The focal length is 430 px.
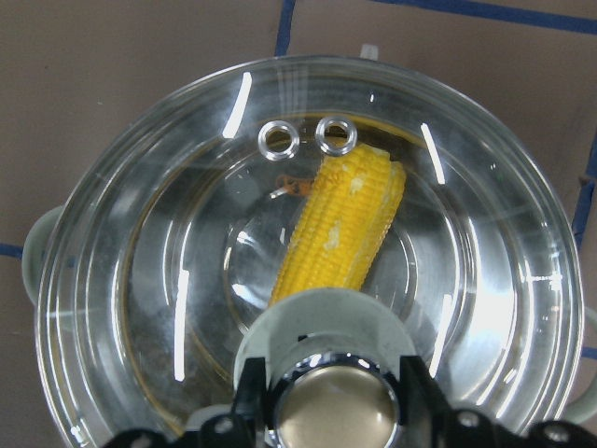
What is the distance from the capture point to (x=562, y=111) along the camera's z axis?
312mm

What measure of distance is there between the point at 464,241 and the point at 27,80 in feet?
1.124

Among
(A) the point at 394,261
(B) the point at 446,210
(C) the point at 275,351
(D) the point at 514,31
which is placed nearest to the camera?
(C) the point at 275,351

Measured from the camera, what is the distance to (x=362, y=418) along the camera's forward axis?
13.8 cm

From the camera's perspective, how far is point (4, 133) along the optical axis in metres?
0.344

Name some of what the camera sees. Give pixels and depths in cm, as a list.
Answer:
- brass knob (340, 411): 13.8 cm

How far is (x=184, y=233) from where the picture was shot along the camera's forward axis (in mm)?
254

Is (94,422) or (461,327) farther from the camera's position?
(461,327)

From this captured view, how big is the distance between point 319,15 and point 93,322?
0.252 metres

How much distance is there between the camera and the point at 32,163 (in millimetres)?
346

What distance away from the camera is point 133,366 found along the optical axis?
22.9 centimetres

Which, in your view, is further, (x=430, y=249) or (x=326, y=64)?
(x=430, y=249)

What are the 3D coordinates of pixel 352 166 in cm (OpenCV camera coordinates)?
(2.6, -2.9, 23.1)

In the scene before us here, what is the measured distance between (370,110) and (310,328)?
110 mm

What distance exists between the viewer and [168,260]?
25.0 cm

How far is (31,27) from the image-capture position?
1.080ft

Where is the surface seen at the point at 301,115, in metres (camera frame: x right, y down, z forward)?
(-0.001, -0.053, 0.215)

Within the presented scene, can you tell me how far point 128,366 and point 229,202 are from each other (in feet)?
0.350
